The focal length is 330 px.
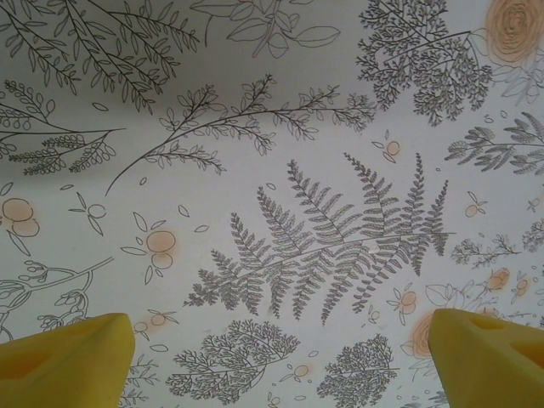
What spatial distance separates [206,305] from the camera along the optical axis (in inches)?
6.78

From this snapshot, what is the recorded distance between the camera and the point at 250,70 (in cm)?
14.2

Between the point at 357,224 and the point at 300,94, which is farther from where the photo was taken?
the point at 357,224

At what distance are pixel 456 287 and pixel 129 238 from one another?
0.204 meters

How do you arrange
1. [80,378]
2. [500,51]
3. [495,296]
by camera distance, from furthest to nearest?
[495,296] > [500,51] > [80,378]

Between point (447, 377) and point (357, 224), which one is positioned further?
point (357, 224)

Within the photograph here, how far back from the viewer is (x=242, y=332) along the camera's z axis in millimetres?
184

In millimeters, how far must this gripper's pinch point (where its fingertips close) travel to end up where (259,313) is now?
93

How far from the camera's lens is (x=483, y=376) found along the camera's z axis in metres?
0.071

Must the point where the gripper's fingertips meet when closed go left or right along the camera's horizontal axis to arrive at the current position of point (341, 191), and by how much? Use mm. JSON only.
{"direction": "right", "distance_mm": 33}

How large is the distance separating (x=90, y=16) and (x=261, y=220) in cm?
10.8

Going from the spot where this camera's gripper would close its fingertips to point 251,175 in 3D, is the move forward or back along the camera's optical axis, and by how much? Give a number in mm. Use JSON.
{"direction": "forward", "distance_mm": 63}

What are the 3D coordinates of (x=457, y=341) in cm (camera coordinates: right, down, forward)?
(4.4, 3.3, 8.0)

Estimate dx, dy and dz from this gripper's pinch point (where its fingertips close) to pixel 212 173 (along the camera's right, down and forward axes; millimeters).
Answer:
(-30, -48, 58)

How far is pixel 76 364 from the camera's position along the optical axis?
2.72 inches

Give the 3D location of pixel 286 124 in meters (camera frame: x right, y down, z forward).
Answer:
(0.005, -0.037, 0.153)

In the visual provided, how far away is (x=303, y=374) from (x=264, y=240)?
0.322 ft

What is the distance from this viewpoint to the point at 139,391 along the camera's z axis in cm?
17.8

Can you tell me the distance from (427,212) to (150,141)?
155 millimetres

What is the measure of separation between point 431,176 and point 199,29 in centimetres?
14.0

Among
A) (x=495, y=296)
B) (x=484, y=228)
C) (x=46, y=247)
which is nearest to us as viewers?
(x=46, y=247)

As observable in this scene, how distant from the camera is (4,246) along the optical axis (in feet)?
0.450

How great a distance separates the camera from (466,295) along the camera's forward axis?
0.224 m

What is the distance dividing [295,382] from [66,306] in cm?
13.8

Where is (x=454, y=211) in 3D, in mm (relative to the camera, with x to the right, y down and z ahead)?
(108, 4, 198)

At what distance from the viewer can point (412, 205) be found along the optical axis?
0.188m
